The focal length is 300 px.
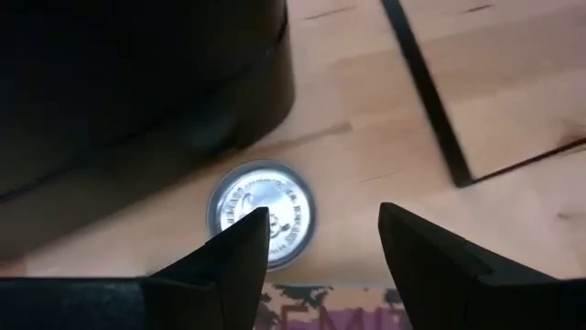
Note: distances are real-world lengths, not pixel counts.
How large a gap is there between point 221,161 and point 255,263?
0.075 m

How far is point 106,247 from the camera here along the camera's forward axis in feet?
0.469

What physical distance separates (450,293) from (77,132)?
0.107 m

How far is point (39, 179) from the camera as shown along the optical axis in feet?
0.314

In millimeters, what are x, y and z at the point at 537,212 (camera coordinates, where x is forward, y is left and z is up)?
(154, -127, -23)

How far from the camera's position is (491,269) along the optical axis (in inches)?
2.38

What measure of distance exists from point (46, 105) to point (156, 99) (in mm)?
28

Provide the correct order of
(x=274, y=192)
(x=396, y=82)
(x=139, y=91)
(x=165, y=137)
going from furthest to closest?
(x=396, y=82) → (x=274, y=192) → (x=165, y=137) → (x=139, y=91)

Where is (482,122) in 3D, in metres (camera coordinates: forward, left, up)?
(0.164, -0.105, 0.026)

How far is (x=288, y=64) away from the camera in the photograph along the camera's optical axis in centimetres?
12.5

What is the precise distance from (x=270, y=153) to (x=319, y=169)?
0.088 ft

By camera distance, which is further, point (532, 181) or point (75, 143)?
point (532, 181)

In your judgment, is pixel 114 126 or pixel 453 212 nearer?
pixel 114 126

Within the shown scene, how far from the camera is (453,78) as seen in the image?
0.170 m

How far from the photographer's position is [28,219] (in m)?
0.114

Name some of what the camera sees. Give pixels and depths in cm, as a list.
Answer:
- small round silver-lidded tin (287, 211): 14.0 cm

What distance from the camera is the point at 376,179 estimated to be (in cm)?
15.5

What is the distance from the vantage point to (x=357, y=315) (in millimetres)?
133
